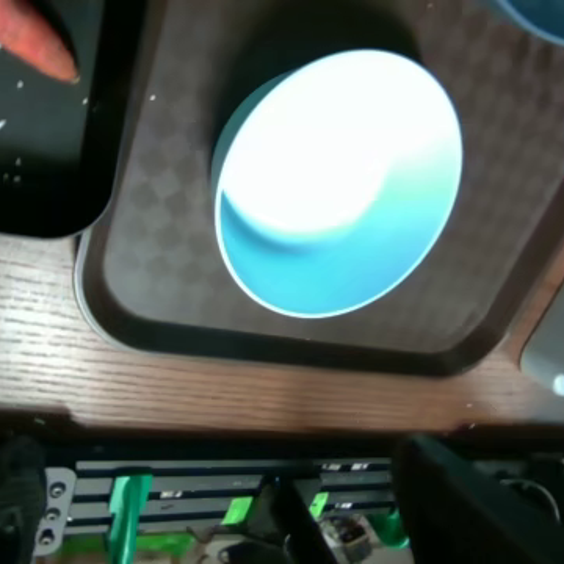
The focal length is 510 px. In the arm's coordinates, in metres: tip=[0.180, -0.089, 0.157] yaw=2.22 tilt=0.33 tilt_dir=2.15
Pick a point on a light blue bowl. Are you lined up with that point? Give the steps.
Light blue bowl: at (321, 276)
Going straight down, the gripper lands at: (96, 196)
Gap right in the image ≈ 0.108 m
Gap up in the image ≈ -0.044 m
Image right, in the arm's axes = (cos(yaw), sin(yaw)) = (cos(2.22), sin(2.22)) = (-0.605, 0.797)
Image up, in the arm's axes = (-sin(yaw), cos(yaw)) = (-0.797, -0.605)
Move = gap right * image right + gap up * image up = 0.108 * (-0.605, 0.797) + (-0.044) * (-0.797, -0.605) = (-0.030, 0.113) m
New position = tip + move = (0.180, -0.089) + (-0.030, 0.113) = (0.150, 0.024) m
Distance to move = sqrt((-0.030)^2 + 0.113^2) = 0.117 m
Lined up (within 0.02 m)? 0.117 >= 0.02, so no
